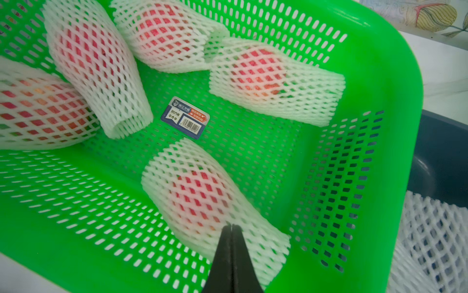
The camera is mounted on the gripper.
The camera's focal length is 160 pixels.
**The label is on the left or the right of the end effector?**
Left

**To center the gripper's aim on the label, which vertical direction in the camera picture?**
Up

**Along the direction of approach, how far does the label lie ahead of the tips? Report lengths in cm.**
13.6 cm

